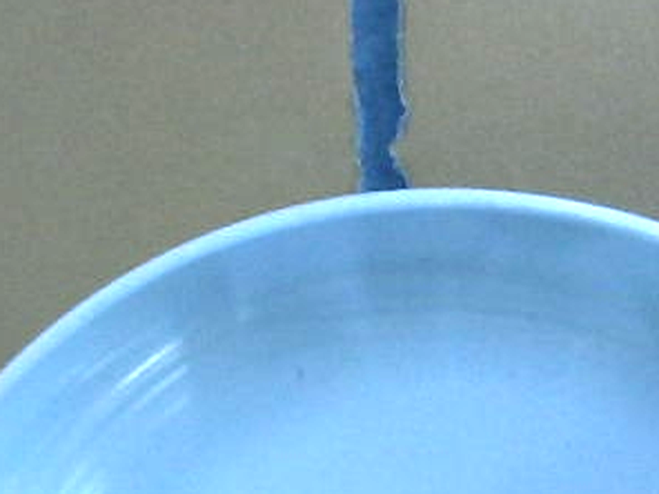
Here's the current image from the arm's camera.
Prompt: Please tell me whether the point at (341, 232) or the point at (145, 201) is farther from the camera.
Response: point at (145, 201)

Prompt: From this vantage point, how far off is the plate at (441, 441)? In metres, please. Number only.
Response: 0.177

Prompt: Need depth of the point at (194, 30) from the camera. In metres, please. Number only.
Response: 0.191

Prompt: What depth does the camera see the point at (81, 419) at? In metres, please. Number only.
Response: 0.174

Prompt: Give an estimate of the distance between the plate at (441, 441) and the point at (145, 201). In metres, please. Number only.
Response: 0.069

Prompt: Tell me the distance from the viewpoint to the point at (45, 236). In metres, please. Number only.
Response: 0.194

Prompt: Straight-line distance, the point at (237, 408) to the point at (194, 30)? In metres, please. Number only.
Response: 0.070

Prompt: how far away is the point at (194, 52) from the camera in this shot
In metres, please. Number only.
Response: 0.191

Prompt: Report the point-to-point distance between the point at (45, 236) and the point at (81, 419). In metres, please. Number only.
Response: 0.039

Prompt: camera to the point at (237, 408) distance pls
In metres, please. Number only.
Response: 0.180

